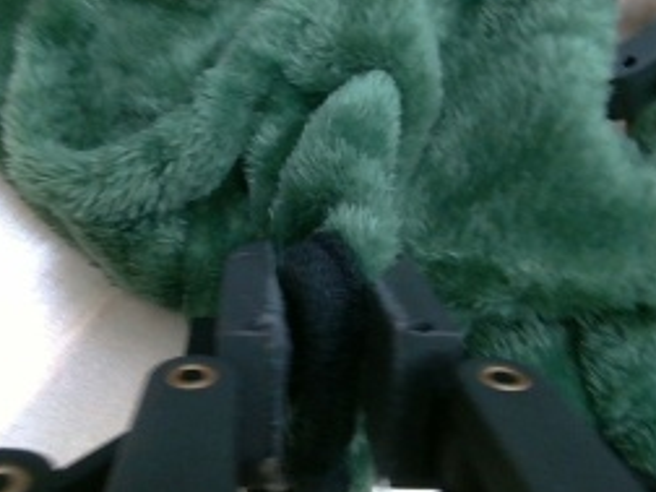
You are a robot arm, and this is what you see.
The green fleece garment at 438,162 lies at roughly 12.6 centimetres from the camera.
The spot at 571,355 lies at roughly 11.5 centimetres from the camera.
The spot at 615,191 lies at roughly 12.5 centimetres from the camera.
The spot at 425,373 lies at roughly 7.6 centimetres from the camera.
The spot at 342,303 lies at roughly 8.6 centimetres from the camera.
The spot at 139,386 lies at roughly 12.0 centimetres from the camera.
